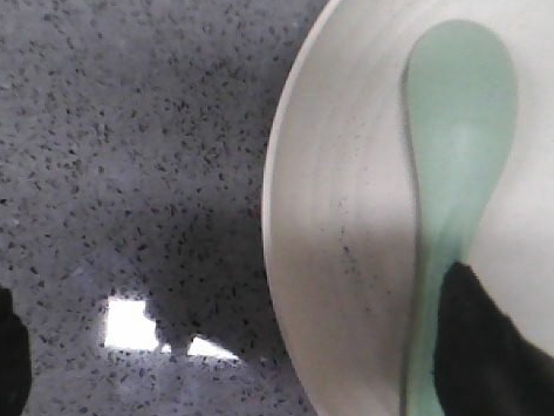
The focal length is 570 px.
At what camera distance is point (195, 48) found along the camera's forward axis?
0.665 ft

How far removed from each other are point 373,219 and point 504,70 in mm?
62

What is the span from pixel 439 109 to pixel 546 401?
0.412ft

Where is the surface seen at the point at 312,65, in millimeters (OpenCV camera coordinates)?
(11, -43, 176)

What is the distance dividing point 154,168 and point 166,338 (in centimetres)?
5.9

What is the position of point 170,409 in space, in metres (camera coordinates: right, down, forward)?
(-0.037, 0.069, 0.196)

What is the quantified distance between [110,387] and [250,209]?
78 mm

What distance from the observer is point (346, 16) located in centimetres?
17.8

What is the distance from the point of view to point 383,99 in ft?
0.648

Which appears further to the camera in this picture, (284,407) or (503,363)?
(284,407)

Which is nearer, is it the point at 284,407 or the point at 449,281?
the point at 449,281

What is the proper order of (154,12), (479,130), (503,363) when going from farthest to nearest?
(154,12)
(479,130)
(503,363)

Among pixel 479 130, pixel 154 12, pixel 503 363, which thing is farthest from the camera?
pixel 154 12

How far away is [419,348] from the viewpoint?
19.2 cm

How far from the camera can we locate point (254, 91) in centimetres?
20.2

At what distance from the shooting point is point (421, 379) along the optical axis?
0.625 ft

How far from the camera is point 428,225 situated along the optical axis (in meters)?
0.195

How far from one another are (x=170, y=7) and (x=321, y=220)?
0.093 m

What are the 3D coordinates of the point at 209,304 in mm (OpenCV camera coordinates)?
(-24, 33, 198)

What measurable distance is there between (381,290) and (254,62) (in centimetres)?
9.0

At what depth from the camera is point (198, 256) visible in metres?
0.199

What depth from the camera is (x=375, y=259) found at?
0.198 meters

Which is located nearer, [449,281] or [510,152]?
[449,281]
